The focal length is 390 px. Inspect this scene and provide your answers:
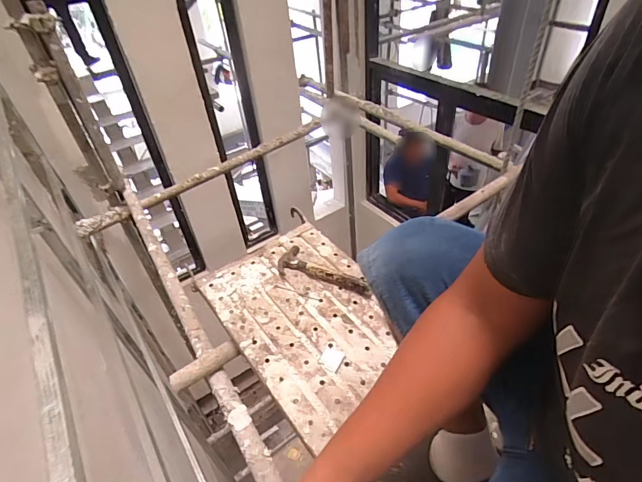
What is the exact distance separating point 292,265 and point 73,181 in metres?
1.424

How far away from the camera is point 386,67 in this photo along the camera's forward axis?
89.78 inches

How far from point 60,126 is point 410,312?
188.1 cm

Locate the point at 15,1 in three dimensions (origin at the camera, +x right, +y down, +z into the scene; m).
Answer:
(-1.030, -0.807, 1.306)

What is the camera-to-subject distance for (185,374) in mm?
946

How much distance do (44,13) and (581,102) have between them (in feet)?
5.398

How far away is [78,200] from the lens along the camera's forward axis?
1.945 m

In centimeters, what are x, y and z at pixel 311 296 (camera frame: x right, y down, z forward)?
(-2.6, 14.9, 103.5)

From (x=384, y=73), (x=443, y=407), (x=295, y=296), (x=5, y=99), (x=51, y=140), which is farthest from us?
(x=384, y=73)

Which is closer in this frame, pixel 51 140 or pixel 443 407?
pixel 443 407

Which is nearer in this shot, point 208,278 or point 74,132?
point 208,278

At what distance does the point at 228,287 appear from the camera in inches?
42.42

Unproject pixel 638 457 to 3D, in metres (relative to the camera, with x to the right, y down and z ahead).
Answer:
(0.206, 0.140, 0.251)

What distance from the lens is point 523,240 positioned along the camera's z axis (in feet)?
1.009

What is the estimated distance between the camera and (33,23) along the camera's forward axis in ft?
4.244

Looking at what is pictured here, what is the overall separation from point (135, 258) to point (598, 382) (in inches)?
97.10

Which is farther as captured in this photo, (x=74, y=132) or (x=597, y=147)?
(x=74, y=132)

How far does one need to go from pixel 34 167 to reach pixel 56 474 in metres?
1.833

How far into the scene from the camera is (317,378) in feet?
2.833

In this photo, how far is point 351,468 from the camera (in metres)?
0.376

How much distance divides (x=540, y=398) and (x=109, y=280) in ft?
7.575

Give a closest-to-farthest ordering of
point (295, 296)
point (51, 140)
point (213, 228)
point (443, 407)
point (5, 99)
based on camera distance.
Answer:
point (443, 407), point (295, 296), point (5, 99), point (51, 140), point (213, 228)

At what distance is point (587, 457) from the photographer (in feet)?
0.945
